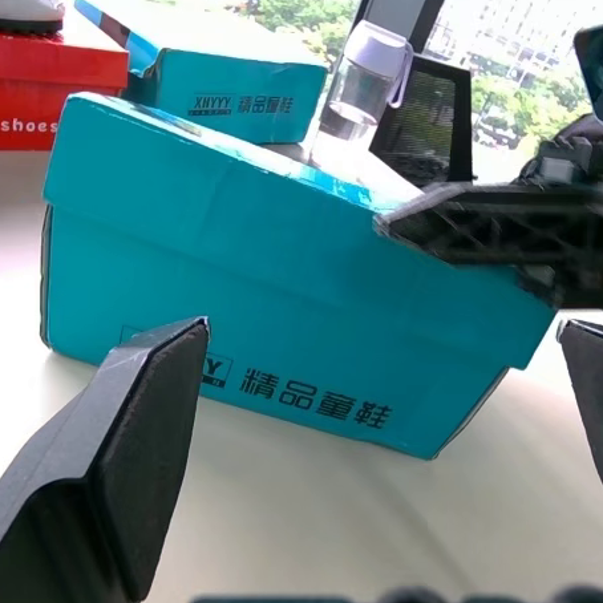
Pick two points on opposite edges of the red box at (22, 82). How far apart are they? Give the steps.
True span ≈ 6.5 cm
Opposite edges: (22, 36), (22, 149)
Span in the image = 149 - 36 = 113 px
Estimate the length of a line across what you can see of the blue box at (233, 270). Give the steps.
True span ≈ 19.2 cm
Opposite edges: (47, 213), (528, 360)
Span in the image = sqrt((528 - 47)^2 + (360 - 213)^2) = 503 px
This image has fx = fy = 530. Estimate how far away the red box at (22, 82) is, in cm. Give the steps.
Depth = focal length * true span / span in the image = 530 * 6.5 / 113 = 30.5 cm
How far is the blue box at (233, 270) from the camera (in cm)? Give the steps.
Depth = focal length * true span / span in the image = 530 * 19.2 / 503 = 20.2 cm
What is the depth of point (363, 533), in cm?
22.2
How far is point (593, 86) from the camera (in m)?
0.189
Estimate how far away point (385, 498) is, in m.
0.240
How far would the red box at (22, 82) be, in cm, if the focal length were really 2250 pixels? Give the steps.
Depth = focal length * true span / span in the image = 2250 * 6.5 / 113 = 129.4 cm
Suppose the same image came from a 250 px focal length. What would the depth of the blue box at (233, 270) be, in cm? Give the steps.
Depth = focal length * true span / span in the image = 250 * 19.2 / 503 = 9.5 cm
